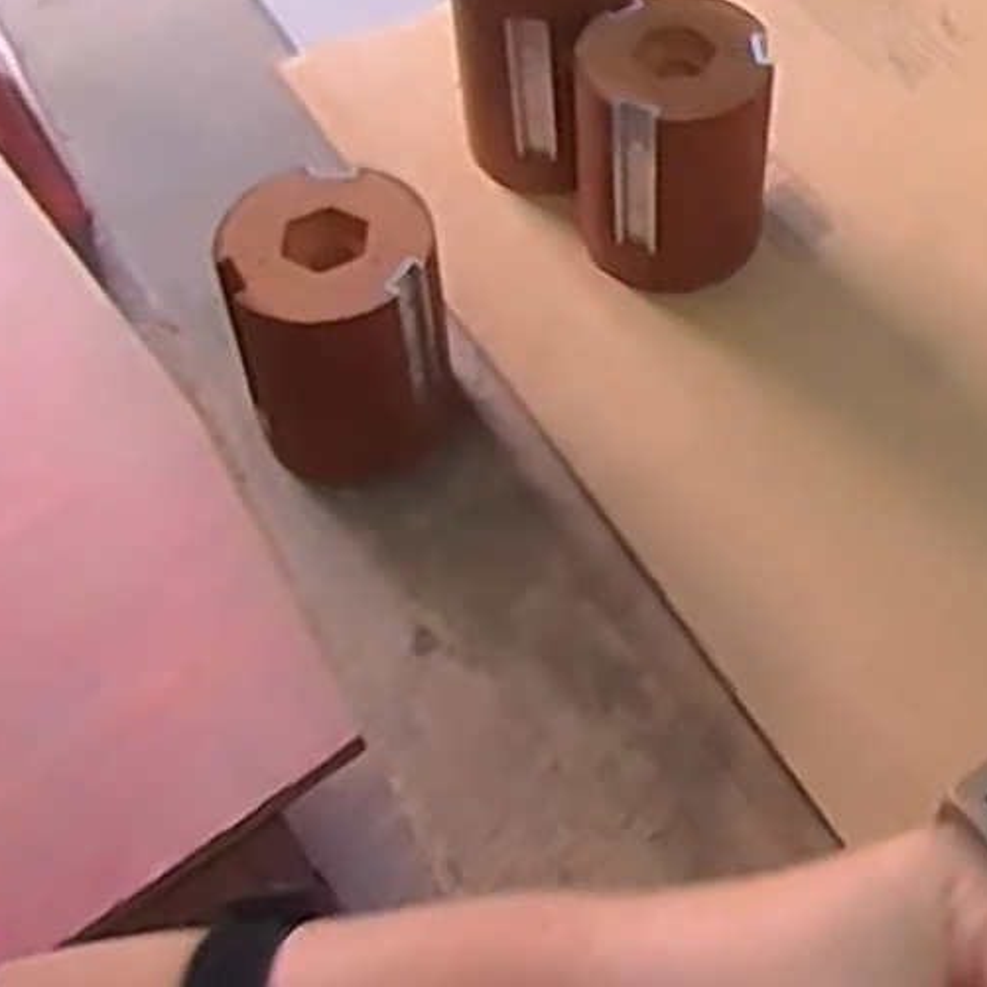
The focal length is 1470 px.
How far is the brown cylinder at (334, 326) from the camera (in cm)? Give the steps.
Endpoints: (334, 171), (334, 485)
Physical size ≈ 12.2 cm
Size in pixels = 485 - 171 = 314 px
Distance from the camera = focal length × physical size / size in pixels = 1470 × 12.2 / 314 = 57.1 cm
